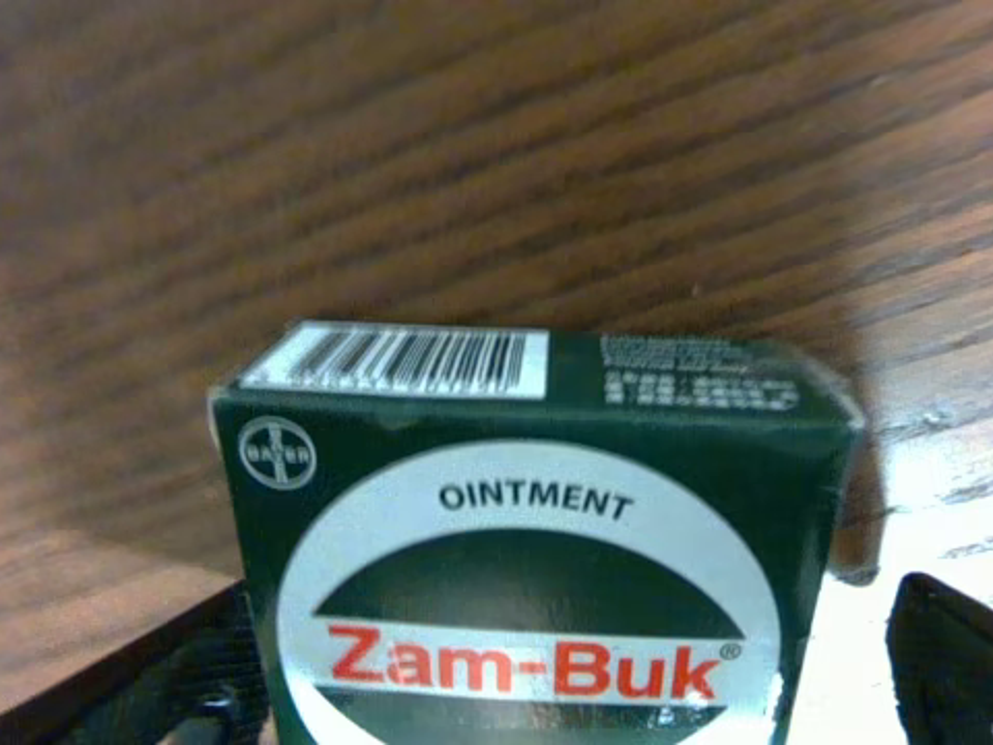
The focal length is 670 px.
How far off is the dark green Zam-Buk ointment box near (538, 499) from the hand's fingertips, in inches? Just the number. 1.5
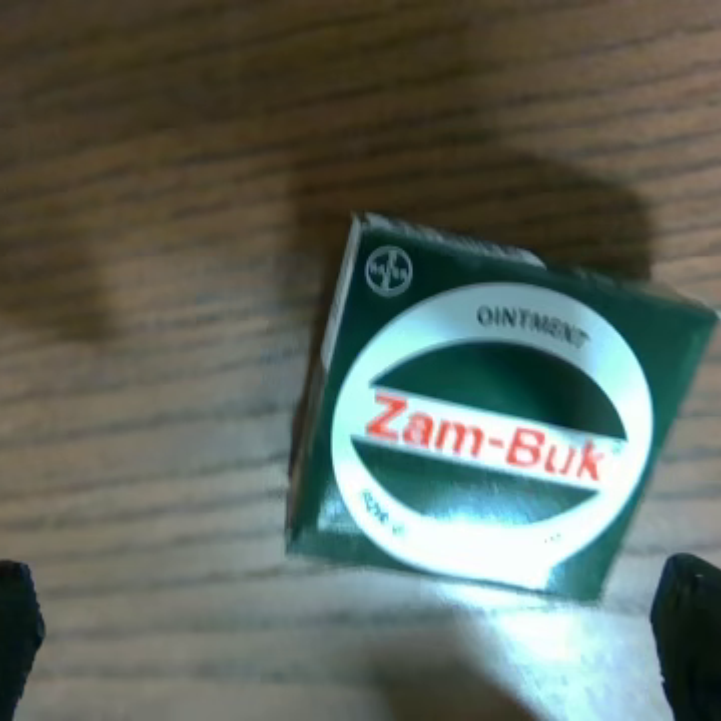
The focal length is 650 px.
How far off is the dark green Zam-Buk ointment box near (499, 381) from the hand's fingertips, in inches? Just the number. 1.8
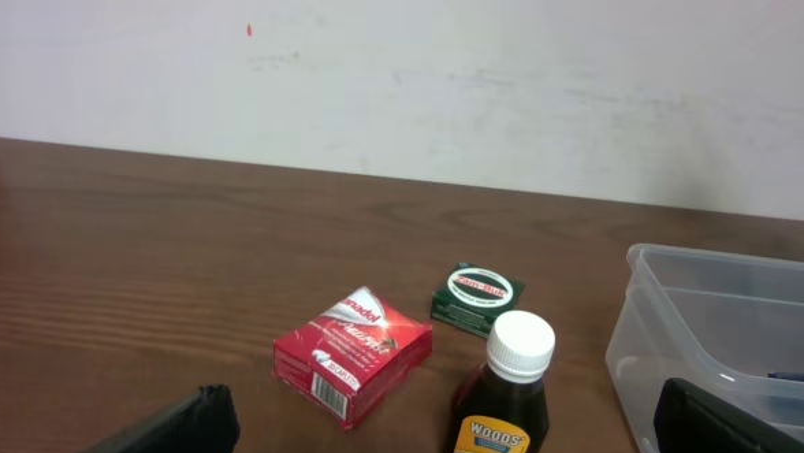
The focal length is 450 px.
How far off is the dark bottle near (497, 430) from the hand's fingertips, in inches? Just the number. 5.6
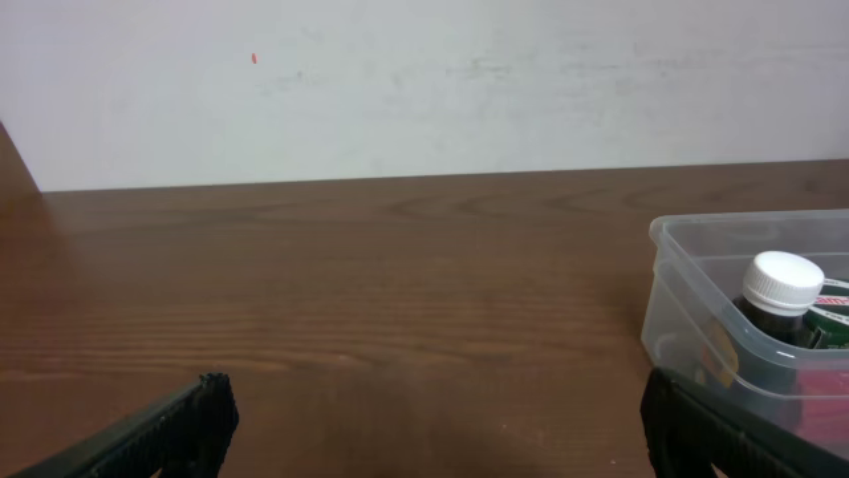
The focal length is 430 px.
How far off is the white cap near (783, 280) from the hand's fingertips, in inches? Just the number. 8.2
